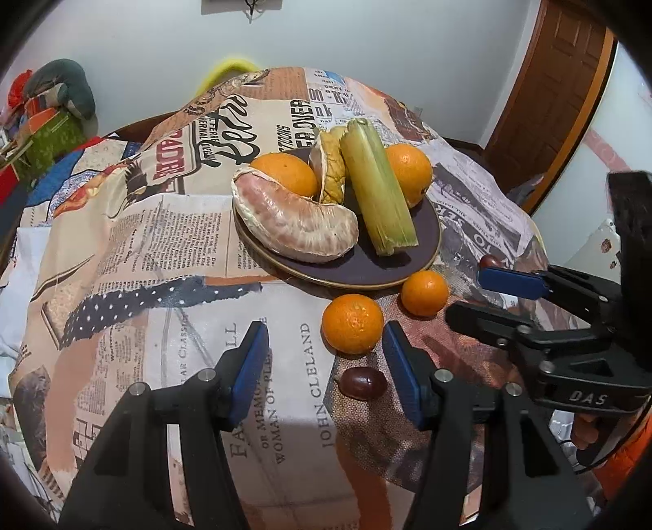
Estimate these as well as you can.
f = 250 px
**Question:** From the camera's point of view, is the point at (x=124, y=199) or the point at (x=291, y=374) farther away? Format: JSON
**Answer:** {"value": "point at (x=124, y=199)"}

**Question:** Need the closer of the point at (x=296, y=272) and the point at (x=132, y=208) to the camera. Format: JSON
**Answer:** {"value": "point at (x=296, y=272)"}

**Question:** I want the one farther from the camera, the point at (x=466, y=142) or the point at (x=479, y=442). Format: JSON
**Answer:** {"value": "point at (x=466, y=142)"}

**Question:** Measure how far the point at (x=291, y=374) and the point at (x=132, y=208) are from each other. Answer in centimeters. Format: JSON
**Answer:** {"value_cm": 22.0}

**Question:** Estimate the distance between the camera and the point at (x=404, y=244). Answer in centimeters. Format: JSON
**Answer:** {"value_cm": 17.5}

**Question:** How distant is the point at (x=479, y=442) from the point at (x=466, y=142) in centimeters? Format: JSON
**Answer:** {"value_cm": 246.5}

